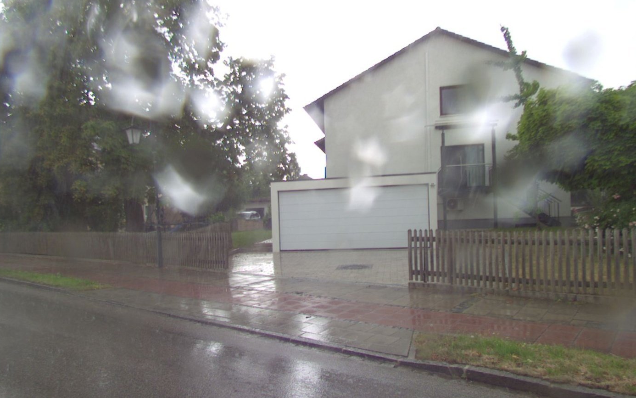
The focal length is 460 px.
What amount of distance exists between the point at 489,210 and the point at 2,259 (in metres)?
22.8

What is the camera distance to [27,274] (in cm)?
1333

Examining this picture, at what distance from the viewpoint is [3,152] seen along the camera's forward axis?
1905 centimetres

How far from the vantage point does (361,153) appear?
2281 cm

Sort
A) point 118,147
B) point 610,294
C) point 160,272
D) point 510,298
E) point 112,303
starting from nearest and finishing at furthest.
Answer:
point 610,294
point 510,298
point 112,303
point 160,272
point 118,147

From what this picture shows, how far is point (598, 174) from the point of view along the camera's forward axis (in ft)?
35.4

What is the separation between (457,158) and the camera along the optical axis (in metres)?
22.2

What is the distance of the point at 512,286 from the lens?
8076mm

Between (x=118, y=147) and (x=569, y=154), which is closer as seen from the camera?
(x=569, y=154)

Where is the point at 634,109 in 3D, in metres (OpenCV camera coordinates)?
(6.47, -1.75, 9.93)

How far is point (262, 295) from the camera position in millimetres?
8813

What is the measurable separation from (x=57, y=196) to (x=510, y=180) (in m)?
19.7

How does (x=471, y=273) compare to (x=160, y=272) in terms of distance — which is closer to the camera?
(x=471, y=273)

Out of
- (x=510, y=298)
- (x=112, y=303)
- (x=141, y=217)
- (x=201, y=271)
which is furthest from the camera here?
(x=141, y=217)

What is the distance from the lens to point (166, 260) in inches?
545

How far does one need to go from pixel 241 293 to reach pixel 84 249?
10884mm

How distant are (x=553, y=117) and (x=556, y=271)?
368cm

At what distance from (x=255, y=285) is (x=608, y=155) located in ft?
26.2

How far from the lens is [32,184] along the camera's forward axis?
1991 cm

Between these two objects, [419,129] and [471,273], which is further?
[419,129]

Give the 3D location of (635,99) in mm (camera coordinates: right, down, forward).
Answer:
(6733, -2031, 10316)

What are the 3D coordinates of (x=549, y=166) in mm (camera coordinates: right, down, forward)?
(5876, -775, 12082)

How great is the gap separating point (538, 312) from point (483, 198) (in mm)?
15125
